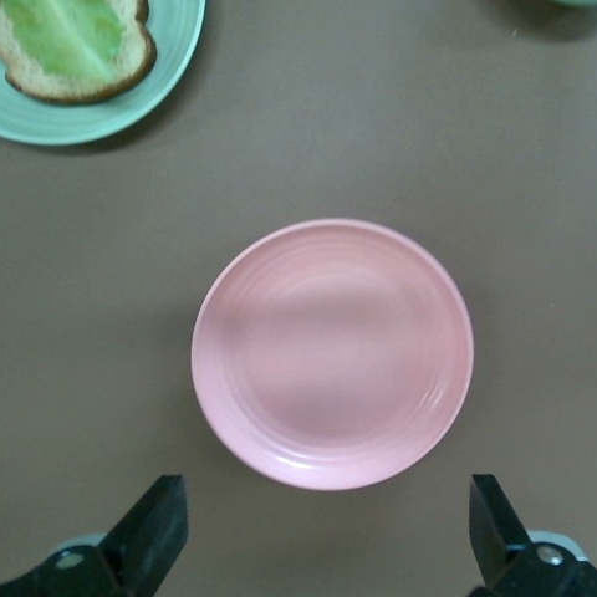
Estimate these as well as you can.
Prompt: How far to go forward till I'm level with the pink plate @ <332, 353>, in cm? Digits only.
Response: 20.1

